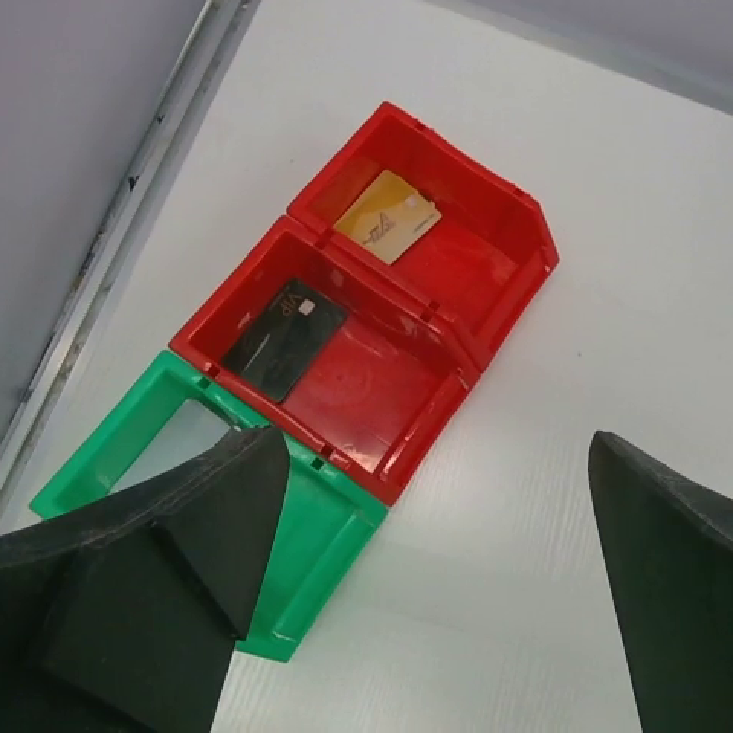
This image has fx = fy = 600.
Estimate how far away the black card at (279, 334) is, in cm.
45.4
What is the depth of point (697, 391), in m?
0.514
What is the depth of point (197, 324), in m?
0.385
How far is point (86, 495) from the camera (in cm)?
38.8
